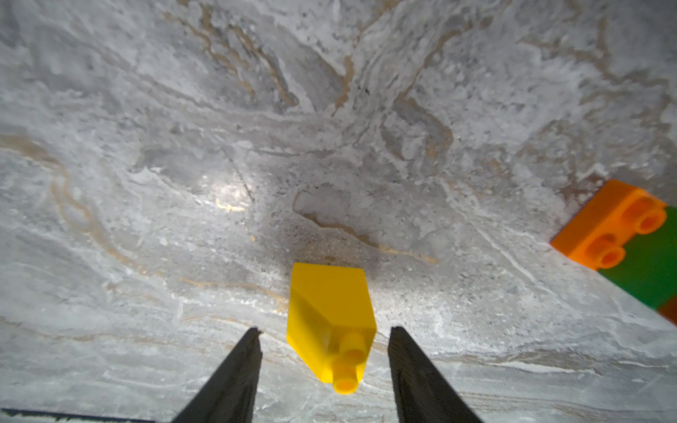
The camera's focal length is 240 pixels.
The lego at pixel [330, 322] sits 2 centimeters from the gripper's fingertips.
